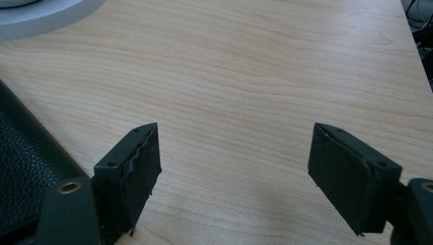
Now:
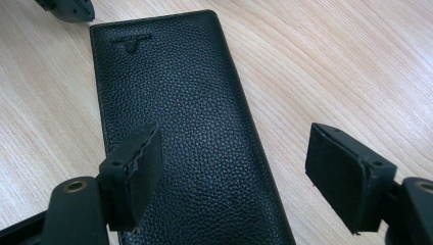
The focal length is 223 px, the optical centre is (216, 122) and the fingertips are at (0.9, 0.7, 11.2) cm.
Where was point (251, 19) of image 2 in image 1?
[61, 46]
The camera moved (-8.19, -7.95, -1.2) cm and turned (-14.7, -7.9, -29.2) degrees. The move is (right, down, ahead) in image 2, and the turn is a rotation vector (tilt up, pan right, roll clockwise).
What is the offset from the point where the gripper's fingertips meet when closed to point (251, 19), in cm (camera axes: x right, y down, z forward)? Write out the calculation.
In image 1: (61, 46)
Lens distortion: small
Corrected for the turn = (61, 46) rotated by (14.7, 7.9, 29.2) degrees = (155, -84)
Parallax in y = -84 - 19 = -103 px
Pixels from centre = -84 - 122 = -206 px
Depth = (focal length · move down - pixels from centre · move ahead) / parallax = (223 · (-7.95) - (-206) · (-1.2)) / (-103) = (-1772.85 - 247.2) / (-103) = -2020.05 / (-103) = 19.6 cm
Right of the camera = (x - centre x) · depth / focal length = (251 - 216) · 19.6 / 223 = 3.1 cm
Down from the camera = (y - centre y) · depth / focal length = (19 - 122) · 19.6 / 223 = -9.1 cm
From the fingertips = (right, down, depth) - fingertips = (3.1, -9.1, 19.6) - (0.9, 0.7, 11.2) = (2.2, -9.8, 8.4) cm
Would closing now pinch that exact spot? no
